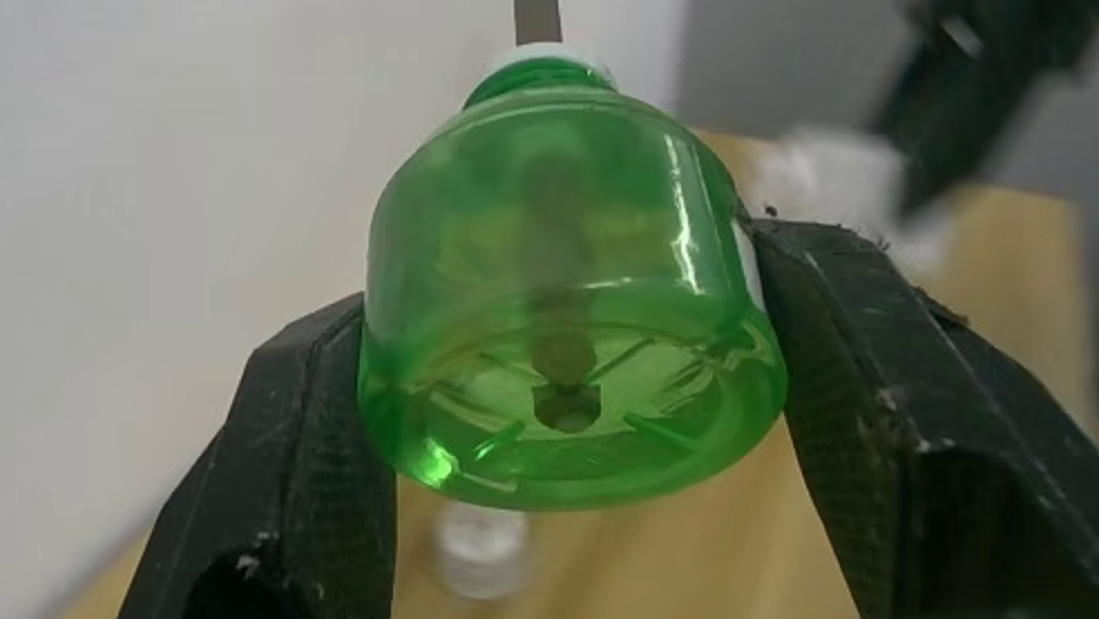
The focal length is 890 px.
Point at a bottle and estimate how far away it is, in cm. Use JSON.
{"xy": [564, 287], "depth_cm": 7.8}
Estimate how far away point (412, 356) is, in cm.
8.1
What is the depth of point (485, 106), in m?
0.096
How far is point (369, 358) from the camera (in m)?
0.084
